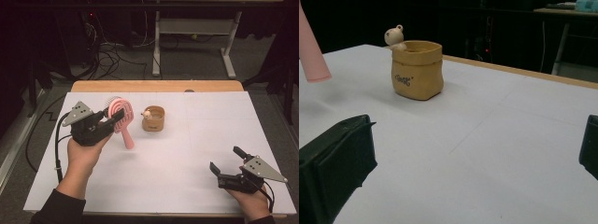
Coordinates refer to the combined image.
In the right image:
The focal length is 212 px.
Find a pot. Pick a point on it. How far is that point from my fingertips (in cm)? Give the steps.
Where the fingertips would meet: pixel (475, 128), depth ~ 11.2 cm
Pot: pixel (417, 70), depth ~ 30.4 cm
Ahead = object depth - fingertip depth = 30.4 - 11.2 = 19.2 cm
Right of the fingertips ~ -6.9 cm
Down from the fingertips ~ -7.3 cm
Total distance = sqrt(ahead**2 + right**2 + down**2) = sqrt(19.2**2 + (-6.9)**2 + (-7.3)**2) = 21.7 cm
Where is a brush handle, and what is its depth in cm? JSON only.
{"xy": [301, 39], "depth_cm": 27.0}
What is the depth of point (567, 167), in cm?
20.9
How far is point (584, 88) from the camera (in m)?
0.377
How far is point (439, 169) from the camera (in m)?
0.206
